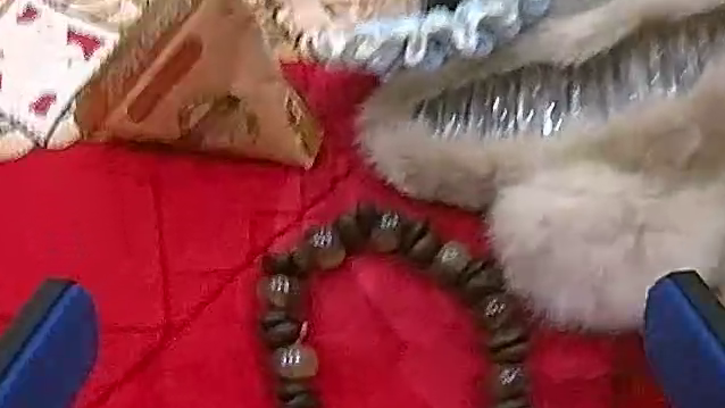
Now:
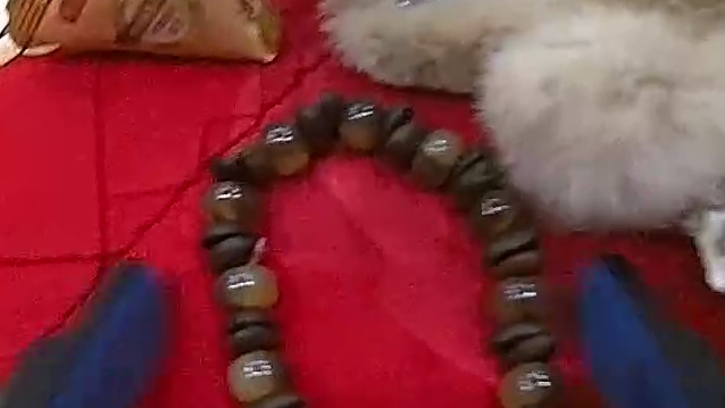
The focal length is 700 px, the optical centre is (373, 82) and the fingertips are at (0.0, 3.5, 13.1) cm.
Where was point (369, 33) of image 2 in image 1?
[399, 153]
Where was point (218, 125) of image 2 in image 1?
[263, 218]
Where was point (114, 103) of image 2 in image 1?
[171, 193]
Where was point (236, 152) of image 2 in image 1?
[284, 248]
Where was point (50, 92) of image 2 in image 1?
[111, 177]
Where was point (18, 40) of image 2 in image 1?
[82, 127]
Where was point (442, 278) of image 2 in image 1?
[450, 359]
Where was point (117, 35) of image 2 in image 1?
[178, 136]
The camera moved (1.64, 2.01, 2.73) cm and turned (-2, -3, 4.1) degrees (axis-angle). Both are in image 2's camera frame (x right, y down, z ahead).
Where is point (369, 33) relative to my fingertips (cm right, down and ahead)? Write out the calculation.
Match in image 1: (399, 153)
Lens distortion: small
With the camera's turn undone = (399, 153) rotated by (2, 3, -4.1) degrees = (440, 125)
Shift in y = 125 − 33 = 92 px
Pixels from centre = 125 − 82 = 43 px
Depth = (focal length × move down − pixels from centre × move ahead) / shift = (700 × 2.01 − 43 × 2.73) / 92 = (1407 − 117.39) / 92 = 1289.61 / 92 = 14.0 cm
Right of the camera = (x − centre x) × depth / focal length = (369 − 373) × 14.0 / 700 = -0.1 cm
Down from the camera = (y − centre y) × depth / focal length = (33 − 82) × 14.0 / 700 = -1.0 cm
Offset = (right, down, depth) − fingertips = (-0.1, -1.0, 14.0) − (0.0, 3.5, 13.1) = (-0.1, -4.5, 0.9) cm
Is that point where the fingertips would close? no
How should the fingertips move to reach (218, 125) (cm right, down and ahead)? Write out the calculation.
Match in image 1: (263, 218)
Lens distortion: small
With the camera's turn undone = (263, 218) rotated by (2, 3, -4.1) degrees = (310, 198)
Shift in x = 310 − 218 = 92 px
Pixels from centre = 310 − 373 = -63 px
Depth = (focal length × move right − pixels from centre × move ahead) / shift = (700 × 1.64 − (-63) × 2.73) / 92 = (1148 − (-171.99)) / 92 = 1319.99 / 92 = 14.3 cm
Right of the camera = (x − centre x) × depth / focal length = (218 − 373) × 14.3 / 700 = -3.2 cm
Down from the camera = (y − centre y) × depth / focal length = (125 − 82) × 14.3 / 700 = 0.9 cm
Offset = (right, down, depth) − fingertips = (-3.2, 0.9, 14.3) − (0.0, 3.5, 13.1) = (-3.2, -2.6, 1.2) cm
Is that point where the fingertips would close? no
